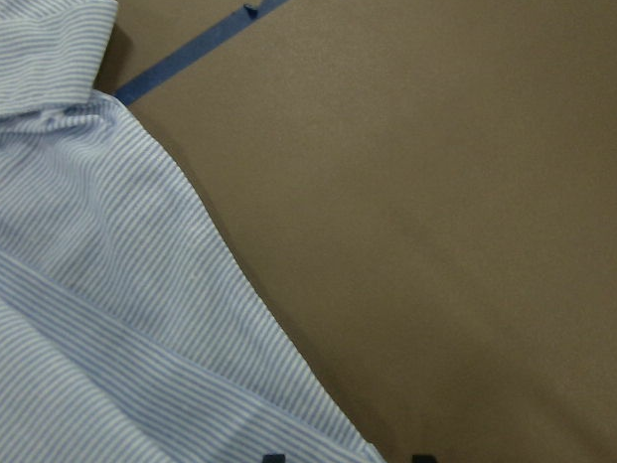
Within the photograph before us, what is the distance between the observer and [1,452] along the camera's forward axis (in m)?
0.15

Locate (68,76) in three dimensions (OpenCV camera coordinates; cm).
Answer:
(-10.1, -6.5, 19.3)

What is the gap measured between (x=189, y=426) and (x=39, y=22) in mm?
186

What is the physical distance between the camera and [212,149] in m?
0.19

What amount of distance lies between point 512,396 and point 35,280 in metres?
0.18

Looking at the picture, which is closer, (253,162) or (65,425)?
(65,425)

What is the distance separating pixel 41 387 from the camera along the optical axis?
15.5 centimetres

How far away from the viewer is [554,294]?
16.0cm

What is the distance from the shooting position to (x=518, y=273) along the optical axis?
0.535 ft

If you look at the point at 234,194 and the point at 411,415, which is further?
the point at 234,194

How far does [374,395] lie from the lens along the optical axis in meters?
0.16

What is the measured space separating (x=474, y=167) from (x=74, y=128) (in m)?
0.16

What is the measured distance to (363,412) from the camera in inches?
6.26

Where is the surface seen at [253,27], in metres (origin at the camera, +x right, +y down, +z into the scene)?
(-0.023, -0.088, 0.197)

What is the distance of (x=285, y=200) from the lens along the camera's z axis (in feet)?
0.58

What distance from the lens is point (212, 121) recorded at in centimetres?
19.0

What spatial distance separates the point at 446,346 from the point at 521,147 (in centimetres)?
7.9

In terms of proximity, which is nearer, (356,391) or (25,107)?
(356,391)

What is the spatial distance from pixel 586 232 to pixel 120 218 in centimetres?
17.1

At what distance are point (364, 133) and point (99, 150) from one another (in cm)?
10.6

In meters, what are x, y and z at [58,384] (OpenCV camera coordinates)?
(-0.085, 0.052, 0.156)
